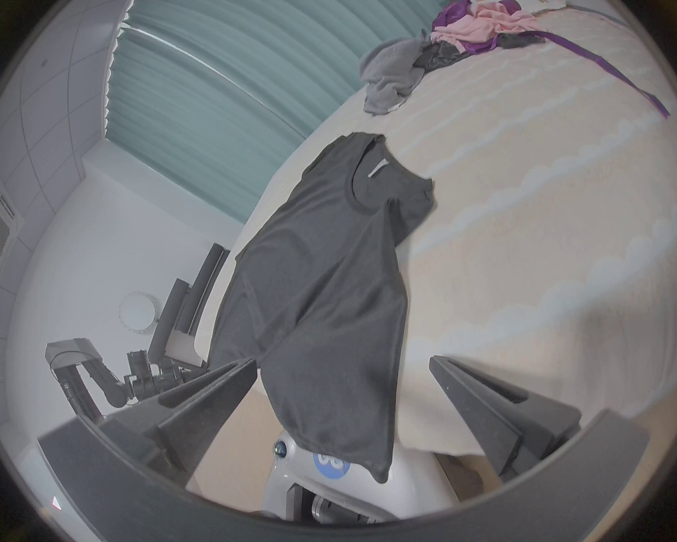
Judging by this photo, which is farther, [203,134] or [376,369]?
[203,134]

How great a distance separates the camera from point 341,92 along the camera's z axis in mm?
1152

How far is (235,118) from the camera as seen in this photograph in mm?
1332

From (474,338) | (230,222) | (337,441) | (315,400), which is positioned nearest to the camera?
(474,338)

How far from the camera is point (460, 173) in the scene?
0.445ft

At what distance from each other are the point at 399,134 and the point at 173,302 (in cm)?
253.7

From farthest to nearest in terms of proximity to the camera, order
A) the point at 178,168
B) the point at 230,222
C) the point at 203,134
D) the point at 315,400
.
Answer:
1. the point at 230,222
2. the point at 178,168
3. the point at 203,134
4. the point at 315,400

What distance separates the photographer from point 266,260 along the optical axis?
388mm

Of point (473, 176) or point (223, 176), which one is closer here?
point (473, 176)

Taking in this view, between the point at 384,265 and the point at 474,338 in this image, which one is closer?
the point at 474,338

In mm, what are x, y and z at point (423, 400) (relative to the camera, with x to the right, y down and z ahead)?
(48, 73, 90)

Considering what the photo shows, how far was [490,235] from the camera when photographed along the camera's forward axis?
10.0cm

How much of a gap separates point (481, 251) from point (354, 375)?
0.388ft

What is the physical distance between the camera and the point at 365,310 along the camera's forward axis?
0.14 meters

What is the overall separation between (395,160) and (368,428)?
10.32 inches

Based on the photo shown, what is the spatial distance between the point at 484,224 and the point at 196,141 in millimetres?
2535

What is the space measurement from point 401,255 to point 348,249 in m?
0.06

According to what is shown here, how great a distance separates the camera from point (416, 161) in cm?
18.6

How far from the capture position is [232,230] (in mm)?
2487

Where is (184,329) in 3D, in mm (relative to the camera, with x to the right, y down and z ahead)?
(-1737, 671, 1733)

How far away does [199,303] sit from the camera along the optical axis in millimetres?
1919

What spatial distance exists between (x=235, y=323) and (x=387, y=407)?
1.202 ft

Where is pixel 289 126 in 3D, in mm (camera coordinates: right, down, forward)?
(-443, -1302, 1425)
